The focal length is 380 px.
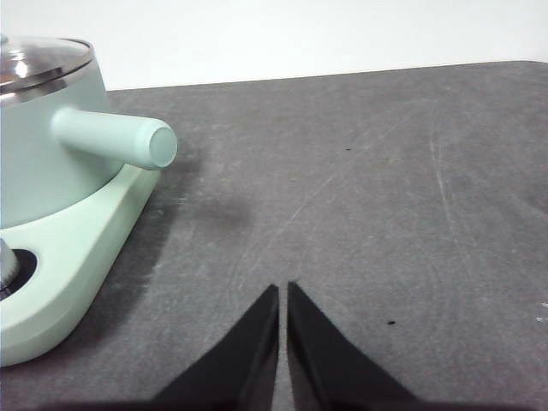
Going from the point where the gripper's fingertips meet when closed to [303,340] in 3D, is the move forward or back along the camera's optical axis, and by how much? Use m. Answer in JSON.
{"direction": "back", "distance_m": 0.035}

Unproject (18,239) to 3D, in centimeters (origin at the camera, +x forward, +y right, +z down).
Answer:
(25.7, -17.4, 2.3)

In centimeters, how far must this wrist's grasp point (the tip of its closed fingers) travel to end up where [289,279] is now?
16.4

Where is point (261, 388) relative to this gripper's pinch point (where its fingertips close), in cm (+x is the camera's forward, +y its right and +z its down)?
(-3.5, -0.5, 1.2)

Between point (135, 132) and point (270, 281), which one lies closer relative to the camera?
point (135, 132)

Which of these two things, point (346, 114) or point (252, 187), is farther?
point (346, 114)

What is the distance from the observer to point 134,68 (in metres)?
0.686

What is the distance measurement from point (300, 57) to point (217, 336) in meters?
0.550

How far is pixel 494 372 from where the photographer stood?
21.7 cm

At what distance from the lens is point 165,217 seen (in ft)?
1.182

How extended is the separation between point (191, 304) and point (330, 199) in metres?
0.165

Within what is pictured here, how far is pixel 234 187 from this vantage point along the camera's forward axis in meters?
0.397

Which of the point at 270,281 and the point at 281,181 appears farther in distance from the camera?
the point at 281,181

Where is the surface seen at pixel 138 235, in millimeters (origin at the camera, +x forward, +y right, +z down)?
(341, -126, 27)

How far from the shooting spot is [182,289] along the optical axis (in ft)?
0.932

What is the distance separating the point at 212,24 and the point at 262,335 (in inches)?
25.79

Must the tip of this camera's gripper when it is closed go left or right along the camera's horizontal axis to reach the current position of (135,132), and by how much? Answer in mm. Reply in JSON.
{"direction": "left", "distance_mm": 86}

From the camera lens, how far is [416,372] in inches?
8.64

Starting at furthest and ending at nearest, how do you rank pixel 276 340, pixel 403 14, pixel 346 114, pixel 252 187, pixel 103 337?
pixel 403 14
pixel 346 114
pixel 252 187
pixel 103 337
pixel 276 340

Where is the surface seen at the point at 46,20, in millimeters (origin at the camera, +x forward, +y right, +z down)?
(644, -391, -307)

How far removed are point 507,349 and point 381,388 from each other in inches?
7.95

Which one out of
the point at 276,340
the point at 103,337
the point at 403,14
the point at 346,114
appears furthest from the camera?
the point at 403,14

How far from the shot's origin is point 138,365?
23.5 centimetres

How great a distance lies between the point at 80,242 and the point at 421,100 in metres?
0.483

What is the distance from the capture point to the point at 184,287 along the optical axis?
0.285 m

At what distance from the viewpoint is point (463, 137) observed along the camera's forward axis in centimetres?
45.2

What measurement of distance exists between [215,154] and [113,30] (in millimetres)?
362
